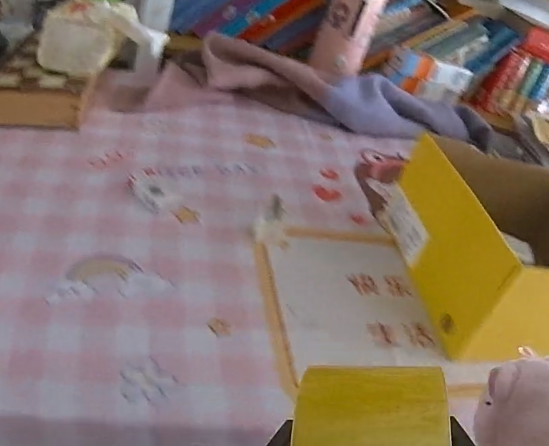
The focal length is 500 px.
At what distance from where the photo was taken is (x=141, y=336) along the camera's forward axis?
0.360m

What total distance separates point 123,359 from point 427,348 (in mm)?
257

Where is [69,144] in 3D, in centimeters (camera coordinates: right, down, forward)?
(-23.9, -9.7, 54.6)

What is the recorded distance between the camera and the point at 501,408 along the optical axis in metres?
0.199

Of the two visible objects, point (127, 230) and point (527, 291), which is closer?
point (527, 291)

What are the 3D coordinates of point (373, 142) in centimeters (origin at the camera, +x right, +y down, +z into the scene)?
(14.6, -12.4, 74.9)

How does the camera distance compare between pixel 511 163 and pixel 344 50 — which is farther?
pixel 344 50

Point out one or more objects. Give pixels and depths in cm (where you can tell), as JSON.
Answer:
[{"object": "wooden board box", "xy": [32, 93], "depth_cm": 53.4}, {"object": "purple cloth", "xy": [344, 93], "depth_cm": 71.7}, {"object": "pink carton", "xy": [349, 28], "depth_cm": 74.8}, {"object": "open yellow cardboard box", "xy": [514, 254]}]

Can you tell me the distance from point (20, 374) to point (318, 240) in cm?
31.0

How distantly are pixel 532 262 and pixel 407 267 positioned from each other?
0.552 feet

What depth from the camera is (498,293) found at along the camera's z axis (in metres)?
0.363

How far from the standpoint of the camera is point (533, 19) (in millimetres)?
1022

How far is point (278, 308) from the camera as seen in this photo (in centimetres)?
41.6

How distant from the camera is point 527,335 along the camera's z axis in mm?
402

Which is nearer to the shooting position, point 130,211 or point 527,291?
point 527,291

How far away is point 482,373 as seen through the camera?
0.407 m

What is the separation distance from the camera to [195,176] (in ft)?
1.799

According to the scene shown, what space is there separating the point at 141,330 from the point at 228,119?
0.387 m
